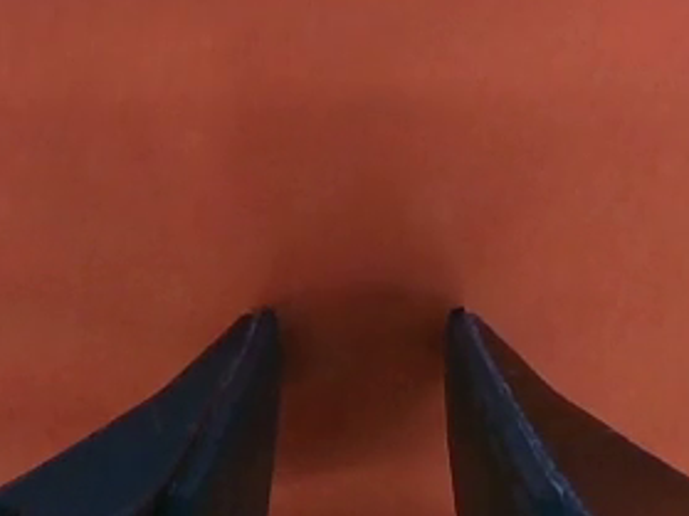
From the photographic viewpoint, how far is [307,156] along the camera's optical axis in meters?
0.150

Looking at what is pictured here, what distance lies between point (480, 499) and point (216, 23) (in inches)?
3.11

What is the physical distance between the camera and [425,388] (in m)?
0.165

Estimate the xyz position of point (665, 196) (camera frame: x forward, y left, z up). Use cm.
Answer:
(15.1, -5.0, 1.0)

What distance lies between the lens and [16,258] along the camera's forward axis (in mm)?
154

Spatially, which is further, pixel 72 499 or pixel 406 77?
pixel 406 77

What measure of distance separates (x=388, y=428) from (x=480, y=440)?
64 mm

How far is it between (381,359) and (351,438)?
1.6 centimetres

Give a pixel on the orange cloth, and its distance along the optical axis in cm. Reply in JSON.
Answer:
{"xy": [53, 107], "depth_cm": 14.7}

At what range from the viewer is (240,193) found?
6.00 inches

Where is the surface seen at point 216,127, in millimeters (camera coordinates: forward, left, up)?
(149, 20, 20)

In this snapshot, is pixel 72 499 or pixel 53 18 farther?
pixel 53 18

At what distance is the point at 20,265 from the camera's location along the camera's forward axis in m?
0.155

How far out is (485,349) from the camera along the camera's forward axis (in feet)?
0.408

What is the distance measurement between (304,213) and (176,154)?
0.022m

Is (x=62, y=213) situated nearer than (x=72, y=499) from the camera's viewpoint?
No

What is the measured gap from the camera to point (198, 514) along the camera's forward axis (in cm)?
8.3

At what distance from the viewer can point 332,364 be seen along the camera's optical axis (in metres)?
0.163
